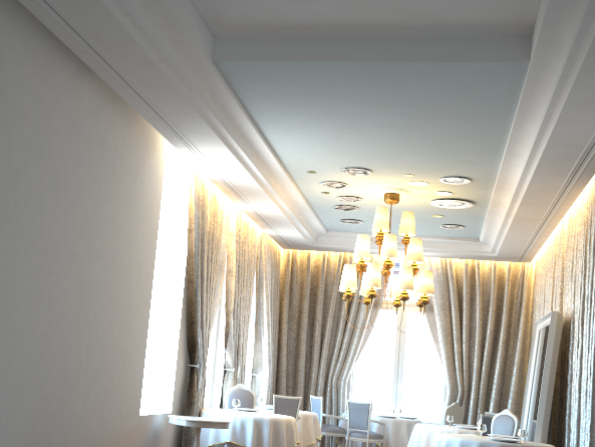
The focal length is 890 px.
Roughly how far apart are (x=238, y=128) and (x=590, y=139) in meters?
3.87

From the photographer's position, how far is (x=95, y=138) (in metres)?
8.95

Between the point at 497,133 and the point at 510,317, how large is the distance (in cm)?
849

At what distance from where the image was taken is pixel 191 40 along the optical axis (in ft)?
26.0

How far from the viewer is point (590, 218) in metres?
11.6

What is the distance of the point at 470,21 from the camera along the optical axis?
7.90 meters

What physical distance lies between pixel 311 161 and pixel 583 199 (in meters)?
3.69

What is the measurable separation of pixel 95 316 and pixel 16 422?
6.14 feet

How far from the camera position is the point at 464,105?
9411mm

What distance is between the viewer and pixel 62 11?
6.92 meters

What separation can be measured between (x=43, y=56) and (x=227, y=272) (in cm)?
742

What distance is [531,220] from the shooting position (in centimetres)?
1375

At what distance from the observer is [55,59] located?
7.95 meters

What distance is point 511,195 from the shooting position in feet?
41.8

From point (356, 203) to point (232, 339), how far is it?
9.98ft

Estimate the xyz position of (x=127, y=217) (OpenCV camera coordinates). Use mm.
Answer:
(-1923, -69, 9988)

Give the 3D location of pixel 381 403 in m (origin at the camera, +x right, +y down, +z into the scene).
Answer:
(2.31, 4.95, 24.60)

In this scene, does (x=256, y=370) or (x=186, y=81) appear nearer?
(x=186, y=81)

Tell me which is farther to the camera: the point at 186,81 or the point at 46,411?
the point at 186,81

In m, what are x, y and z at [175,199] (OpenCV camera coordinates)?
(-1.74, -0.34, 12.59)

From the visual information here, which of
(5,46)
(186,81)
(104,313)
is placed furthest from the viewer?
(104,313)

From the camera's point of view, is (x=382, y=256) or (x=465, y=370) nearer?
(x=382, y=256)

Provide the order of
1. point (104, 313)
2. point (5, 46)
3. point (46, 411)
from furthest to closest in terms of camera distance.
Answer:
point (104, 313) > point (46, 411) > point (5, 46)
